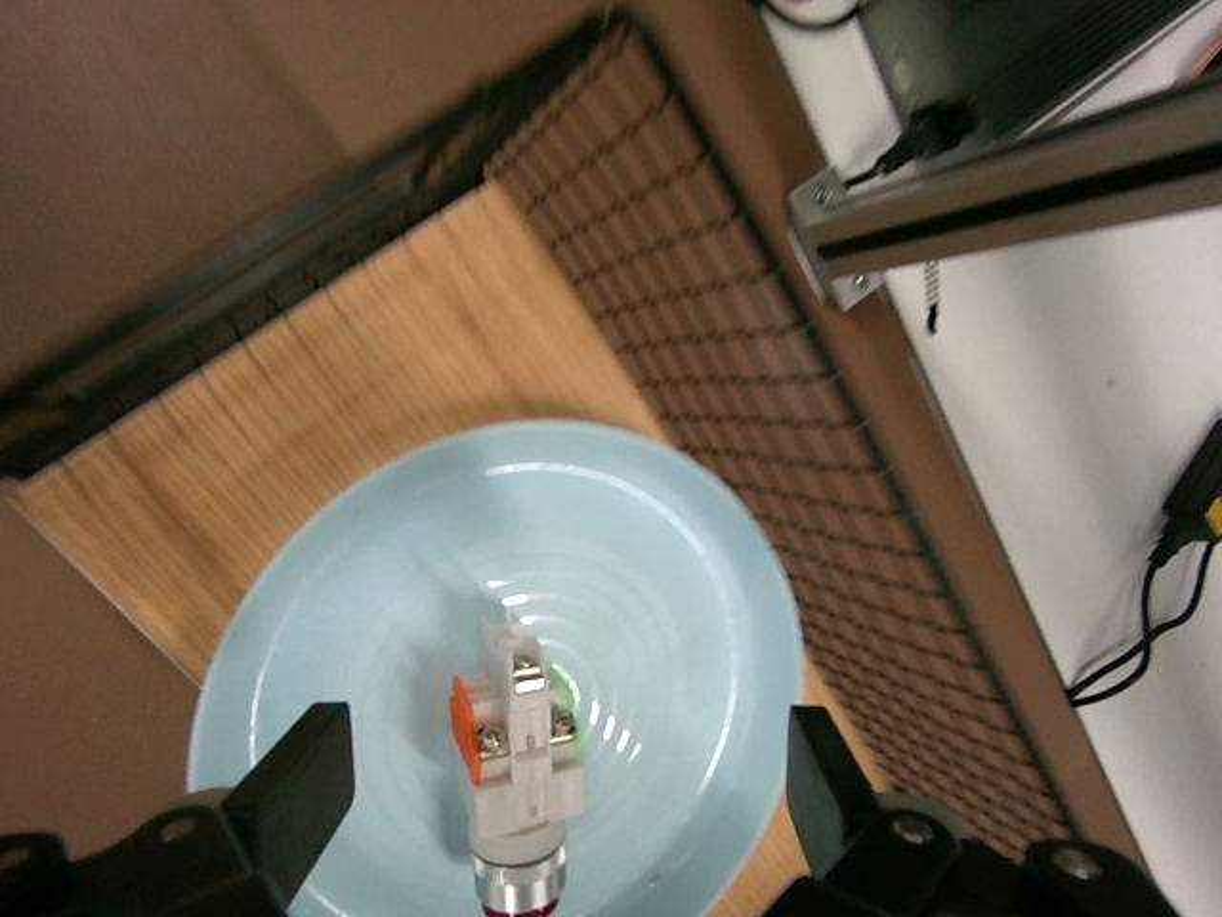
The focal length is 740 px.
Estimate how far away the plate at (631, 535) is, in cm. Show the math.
True span ≈ 17.8 cm
Edge pixels: (210, 669), (799, 669)
Span in the image = 799 - 210 = 589 px
Distance = focal length · true span / span in the image = 740 · 17.8 / 589 = 22.4 cm
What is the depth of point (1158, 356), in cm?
60.6
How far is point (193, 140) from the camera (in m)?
0.319
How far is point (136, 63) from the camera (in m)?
0.309
